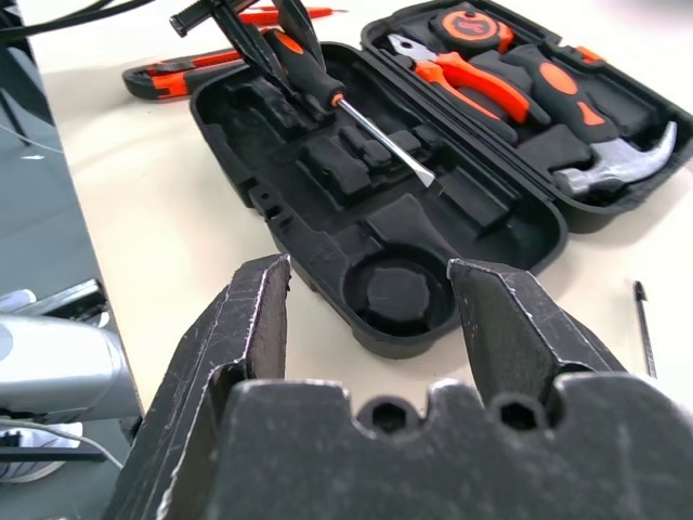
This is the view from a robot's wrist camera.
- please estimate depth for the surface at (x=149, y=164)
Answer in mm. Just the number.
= 300
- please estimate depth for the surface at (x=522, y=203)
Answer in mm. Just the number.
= 260
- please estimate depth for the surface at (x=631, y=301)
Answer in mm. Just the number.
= 239
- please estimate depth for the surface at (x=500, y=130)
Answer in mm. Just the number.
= 285
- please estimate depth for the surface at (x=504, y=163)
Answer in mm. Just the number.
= 269
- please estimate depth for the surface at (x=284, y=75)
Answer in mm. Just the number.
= 289
